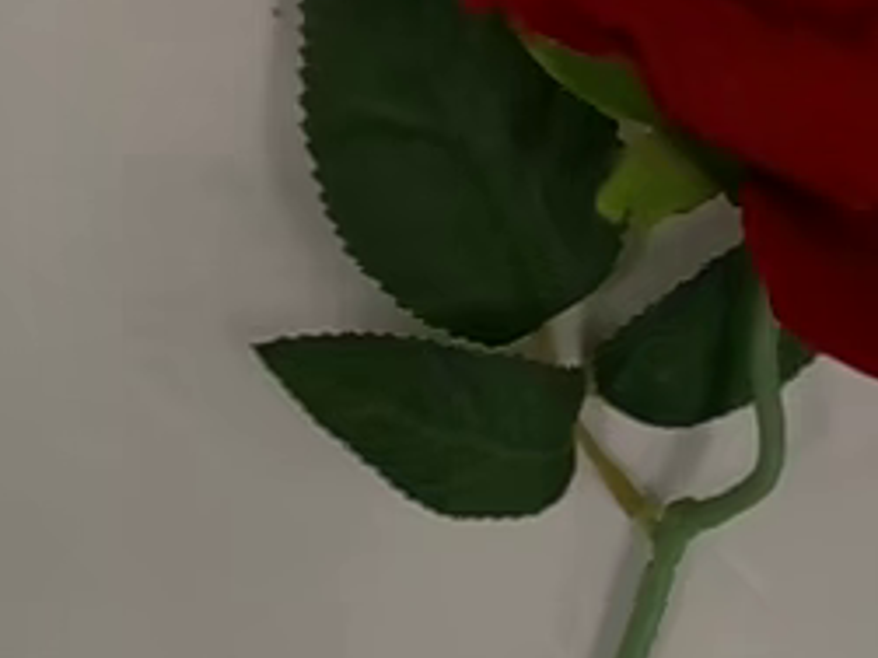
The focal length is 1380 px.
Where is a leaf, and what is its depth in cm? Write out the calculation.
Pixel: (428, 421)
Opposite edges: (300, 400), (571, 453)
Size in the image = √((571 - 300)² + (453 - 400)²) = 276 px
Physical size ≈ 4.4 cm
Distance from the camera = focal length × physical size / size in the image = 1380 × 4.4 / 276 = 22.0 cm
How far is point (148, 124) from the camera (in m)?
0.210
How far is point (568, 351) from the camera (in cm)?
22.5
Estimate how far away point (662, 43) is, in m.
0.153
